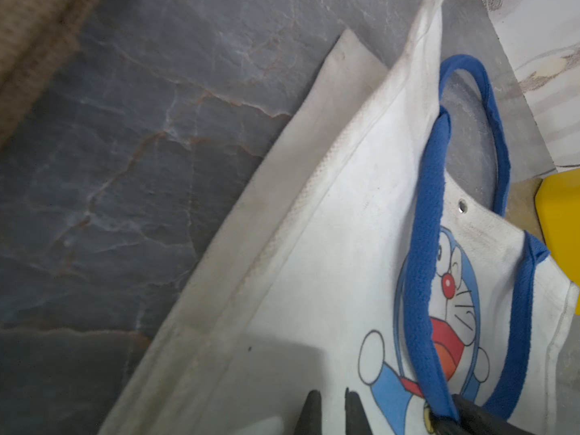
Q: Which one is more in the foreground, the spot at pixel (148, 345) or the spot at pixel (307, 45)?
A: the spot at pixel (148, 345)
Q: Distance of the spot at pixel (188, 29) from the lens? Report lengths in centimeters.
A: 9.5 centimeters
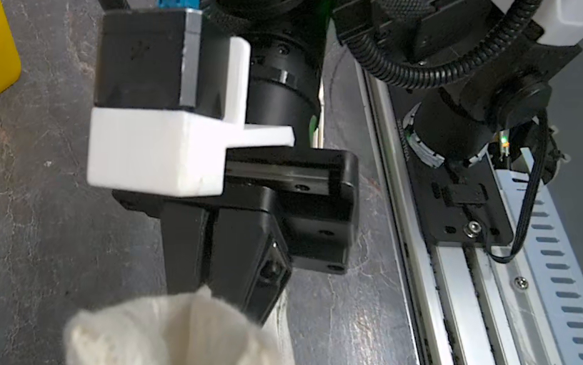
Q: Which one is more in the foreground, the spot at pixel (46, 1) or the spot at pixel (263, 17)?
A: the spot at pixel (263, 17)
Q: Distance of the spot at pixel (572, 363) from the lens? Report lengths in centimeters.
A: 40.2 centimeters
